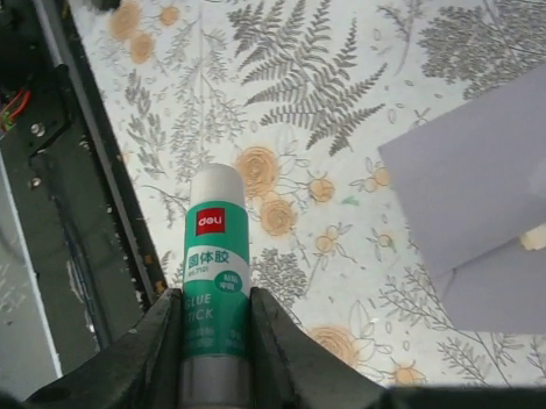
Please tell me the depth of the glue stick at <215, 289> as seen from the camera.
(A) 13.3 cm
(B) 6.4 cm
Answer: (A)
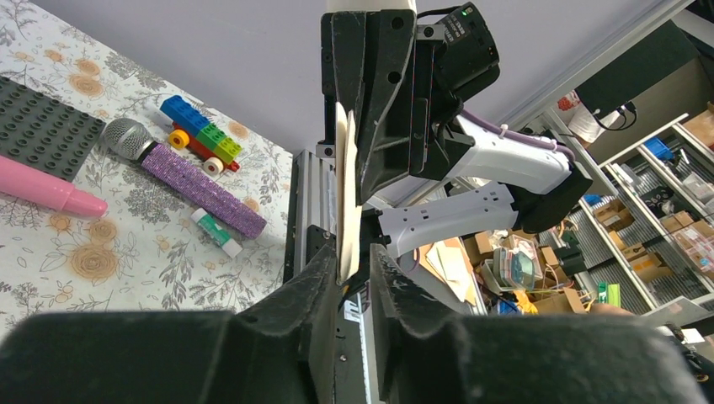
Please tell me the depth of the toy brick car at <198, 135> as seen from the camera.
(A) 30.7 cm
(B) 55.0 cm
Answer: (B)
